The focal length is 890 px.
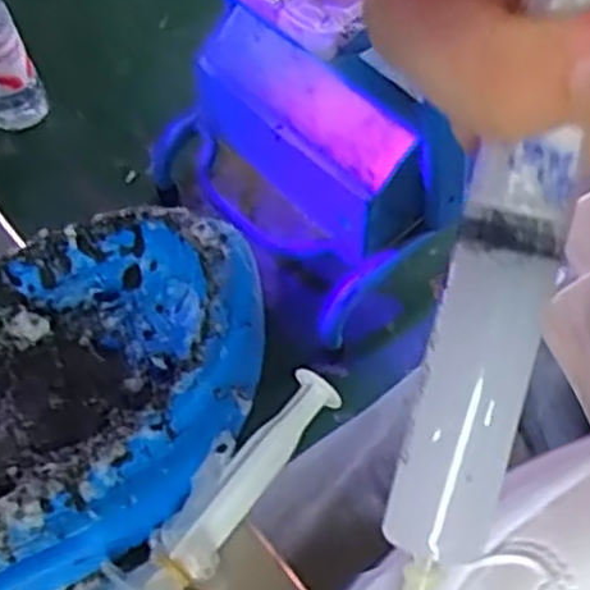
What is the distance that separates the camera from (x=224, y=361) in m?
0.237

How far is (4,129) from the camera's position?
4.710 feet

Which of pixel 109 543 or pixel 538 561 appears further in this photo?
pixel 109 543

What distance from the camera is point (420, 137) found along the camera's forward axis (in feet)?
3.282

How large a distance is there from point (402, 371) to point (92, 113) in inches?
26.82

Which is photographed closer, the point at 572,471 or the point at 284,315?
the point at 572,471

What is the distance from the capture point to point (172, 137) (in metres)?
1.295

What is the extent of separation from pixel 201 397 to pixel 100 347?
0.038 m

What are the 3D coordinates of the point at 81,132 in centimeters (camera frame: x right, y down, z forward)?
(-33.0, -25.3, 144.0)

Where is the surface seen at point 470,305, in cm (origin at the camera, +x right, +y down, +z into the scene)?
(2.6, 0.2, 13.1)

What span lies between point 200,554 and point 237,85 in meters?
0.959

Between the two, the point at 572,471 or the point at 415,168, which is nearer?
the point at 572,471

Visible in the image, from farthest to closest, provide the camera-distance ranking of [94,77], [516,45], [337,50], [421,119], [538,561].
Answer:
[94,77] → [421,119] → [337,50] → [538,561] → [516,45]

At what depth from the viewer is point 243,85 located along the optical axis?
113.1cm

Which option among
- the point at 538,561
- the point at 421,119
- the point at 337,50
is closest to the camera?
the point at 538,561

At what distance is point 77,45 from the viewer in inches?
59.59

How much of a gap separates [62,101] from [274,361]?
24.11 inches

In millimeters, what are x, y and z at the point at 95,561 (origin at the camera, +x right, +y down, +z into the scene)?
(-53, 72, 241)

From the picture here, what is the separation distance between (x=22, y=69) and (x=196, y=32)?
293mm

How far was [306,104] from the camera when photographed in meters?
1.077

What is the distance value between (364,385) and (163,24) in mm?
746

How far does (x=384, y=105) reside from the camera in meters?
1.009

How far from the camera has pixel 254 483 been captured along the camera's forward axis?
9.75 inches
